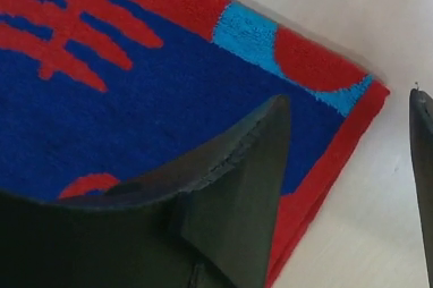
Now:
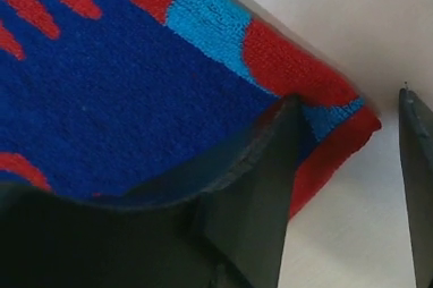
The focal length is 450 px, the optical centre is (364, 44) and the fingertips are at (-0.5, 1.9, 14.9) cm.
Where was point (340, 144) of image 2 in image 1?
[361, 116]
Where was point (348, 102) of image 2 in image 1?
[362, 79]
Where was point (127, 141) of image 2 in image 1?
[193, 143]
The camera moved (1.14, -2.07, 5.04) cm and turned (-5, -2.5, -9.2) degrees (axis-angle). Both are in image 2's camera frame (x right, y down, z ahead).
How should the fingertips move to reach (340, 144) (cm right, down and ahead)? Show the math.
Same point in image 1: (361, 116)
Lens distortion: small
With the camera's turn undone = (361, 116) rotated by (5, 2.5, 9.2) degrees = (372, 77)
Shift in y = 77 - 144 = -67 px
Pixels from centre = 77 - 44 = 33 px
Depth = (focal length * move down - pixels from centre * move ahead) / shift = (450 * (-2.07) - 33 * 5.04) / (-67) = (-931.5 - 166.32) / (-67) = -1097.82 / (-67) = 16.4 cm
Right of the camera = (x - centre x) * depth / focal length = (340 - 364) * 16.4 / 450 = -0.9 cm
Down from the camera = (y - centre y) * depth / focal length = (144 - 44) * 16.4 / 450 = 3.6 cm
From the fingertips = (right, down, depth) - fingertips = (-0.9, 3.6, 16.4) - (-0.5, 1.9, 14.9) = (-0.4, 1.7, 1.5) cm
Between the fingers? no
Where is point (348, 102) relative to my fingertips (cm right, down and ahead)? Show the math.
Same point in image 1: (362, 79)
Lens distortion: small
With the camera's turn undone = (362, 79) rotated by (5, 2.5, 9.2) degrees = (379, 41)
Shift in y = 41 - 102 = -61 px
Pixels from centre = 41 - 44 = -3 px
Depth = (focal length * move down - pixels from centre * move ahead) / shift = (450 * (-2.07) - (-3) * 5.04) / (-61) = (-931.5 - (-15.12)) / (-61) = -916.38 / (-61) = 15.0 cm
Right of the camera = (x - centre x) * depth / focal length = (348 - 364) * 15.0 / 450 = -0.5 cm
Down from the camera = (y - centre y) * depth / focal length = (102 - 44) * 15.0 / 450 = 1.9 cm
From the fingertips = (right, down, depth) - fingertips = (-0.5, 1.9, 15.0) - (-0.5, 1.9, 14.9) = (0.0, 0.0, 0.1) cm
Between the fingers? yes
